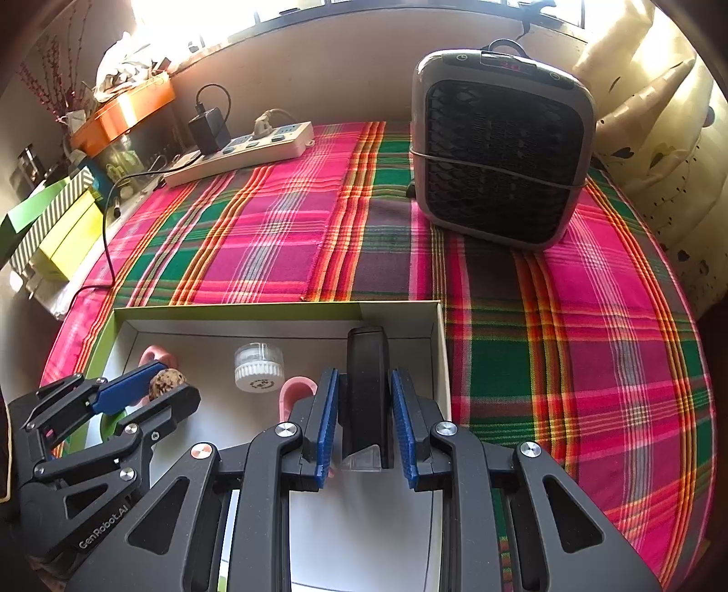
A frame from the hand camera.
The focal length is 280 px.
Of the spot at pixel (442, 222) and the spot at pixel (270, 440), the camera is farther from the spot at pixel (442, 222).
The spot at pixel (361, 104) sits 393 mm from the camera.
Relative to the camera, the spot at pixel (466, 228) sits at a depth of 182 mm.
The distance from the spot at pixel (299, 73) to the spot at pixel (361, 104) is 130 mm.
